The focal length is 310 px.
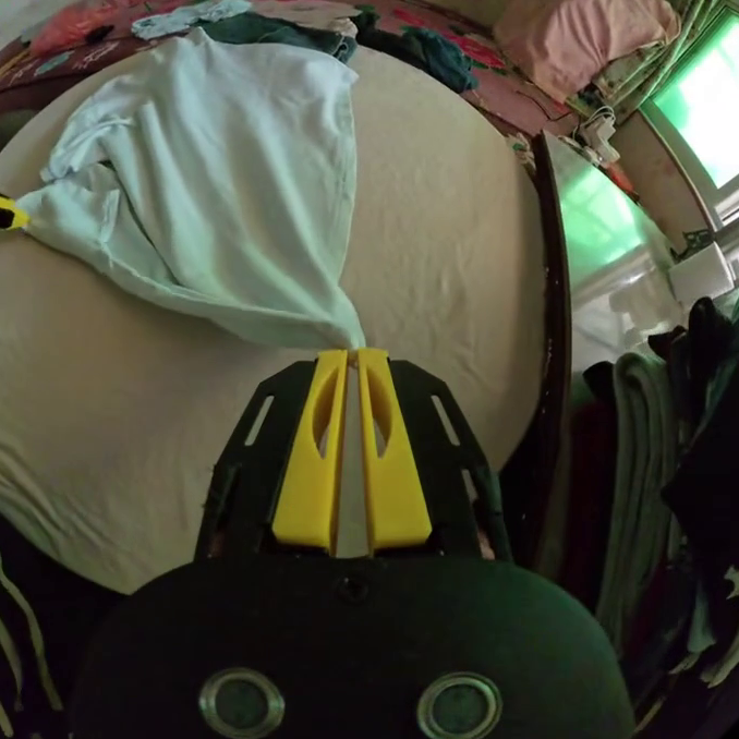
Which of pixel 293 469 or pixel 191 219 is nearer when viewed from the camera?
pixel 293 469

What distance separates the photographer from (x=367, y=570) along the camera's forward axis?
4.9 cm

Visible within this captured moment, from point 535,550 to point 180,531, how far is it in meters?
0.307

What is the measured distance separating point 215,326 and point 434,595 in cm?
24.7

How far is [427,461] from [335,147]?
356 millimetres

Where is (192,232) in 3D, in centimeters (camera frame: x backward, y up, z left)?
(-22.8, 12.1, 15.7)

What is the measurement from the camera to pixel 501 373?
0.301 metres

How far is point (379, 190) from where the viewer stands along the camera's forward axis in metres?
0.312

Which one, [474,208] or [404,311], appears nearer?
[404,311]

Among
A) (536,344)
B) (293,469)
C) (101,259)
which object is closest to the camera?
(293,469)

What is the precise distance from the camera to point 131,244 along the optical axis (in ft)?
0.716

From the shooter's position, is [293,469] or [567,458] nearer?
[293,469]

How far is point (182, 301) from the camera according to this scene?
21.1cm

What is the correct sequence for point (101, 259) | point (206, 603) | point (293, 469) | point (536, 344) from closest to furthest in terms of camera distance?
point (206, 603), point (293, 469), point (101, 259), point (536, 344)

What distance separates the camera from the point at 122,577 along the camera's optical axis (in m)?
0.169

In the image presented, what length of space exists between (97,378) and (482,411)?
1.152ft

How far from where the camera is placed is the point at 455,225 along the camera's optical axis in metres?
0.330

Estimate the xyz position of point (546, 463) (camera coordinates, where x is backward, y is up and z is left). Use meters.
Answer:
(-0.264, -0.092, -0.172)

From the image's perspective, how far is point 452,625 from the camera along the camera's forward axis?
0.041 m

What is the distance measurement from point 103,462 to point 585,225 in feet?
2.073

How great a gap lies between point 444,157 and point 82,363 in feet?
1.601

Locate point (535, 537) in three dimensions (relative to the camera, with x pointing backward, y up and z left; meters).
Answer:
(-0.240, -0.157, -0.156)

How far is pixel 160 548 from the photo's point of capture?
18.6cm
